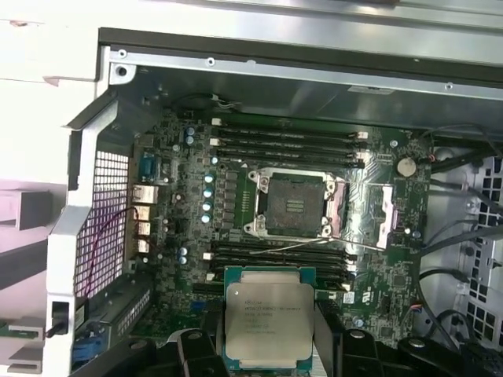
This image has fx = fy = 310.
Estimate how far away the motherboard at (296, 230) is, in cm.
33.1
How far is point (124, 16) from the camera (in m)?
0.339
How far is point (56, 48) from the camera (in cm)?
17.4
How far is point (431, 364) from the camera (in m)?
0.093
